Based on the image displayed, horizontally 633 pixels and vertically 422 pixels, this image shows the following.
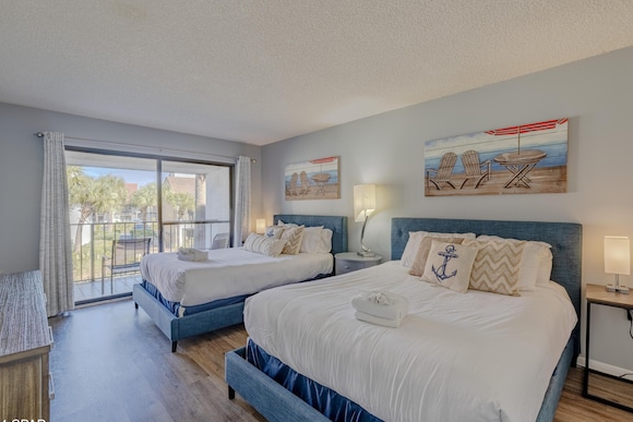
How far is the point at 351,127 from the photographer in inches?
165

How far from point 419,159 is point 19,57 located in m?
3.75

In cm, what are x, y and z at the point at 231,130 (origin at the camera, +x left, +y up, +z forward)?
(131, 124, 465)

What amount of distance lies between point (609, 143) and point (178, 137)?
510 cm

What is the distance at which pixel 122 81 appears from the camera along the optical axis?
2.84 metres

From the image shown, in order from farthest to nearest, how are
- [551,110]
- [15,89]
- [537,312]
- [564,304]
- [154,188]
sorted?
[154,188] > [15,89] > [551,110] > [564,304] > [537,312]

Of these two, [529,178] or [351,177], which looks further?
[351,177]

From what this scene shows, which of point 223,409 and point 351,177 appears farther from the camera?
point 351,177

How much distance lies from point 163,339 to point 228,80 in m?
2.65

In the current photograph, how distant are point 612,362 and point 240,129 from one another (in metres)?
4.80

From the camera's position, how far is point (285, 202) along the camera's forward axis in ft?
17.3

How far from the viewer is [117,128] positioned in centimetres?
418

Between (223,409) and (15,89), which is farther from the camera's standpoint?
(15,89)

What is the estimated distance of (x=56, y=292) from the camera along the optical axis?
3.66m

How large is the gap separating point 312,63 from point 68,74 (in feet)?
7.25

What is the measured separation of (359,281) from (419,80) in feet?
6.36

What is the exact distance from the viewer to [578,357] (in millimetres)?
2525

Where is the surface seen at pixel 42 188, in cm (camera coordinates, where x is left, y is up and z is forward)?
(333, 28, 366)

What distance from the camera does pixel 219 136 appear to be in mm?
5083

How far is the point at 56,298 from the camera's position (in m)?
3.65

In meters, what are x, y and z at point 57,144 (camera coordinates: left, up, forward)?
(3.17, 0.81, 3.68)

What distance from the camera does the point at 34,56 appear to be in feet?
7.81

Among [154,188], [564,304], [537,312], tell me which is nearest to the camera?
[537,312]
